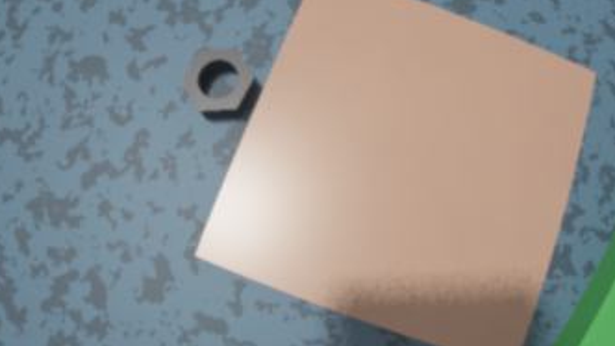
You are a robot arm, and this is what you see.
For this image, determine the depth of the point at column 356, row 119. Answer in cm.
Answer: 15.8 cm
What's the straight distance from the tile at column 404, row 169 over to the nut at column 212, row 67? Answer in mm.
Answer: 66 mm
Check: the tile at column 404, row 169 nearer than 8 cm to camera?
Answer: no
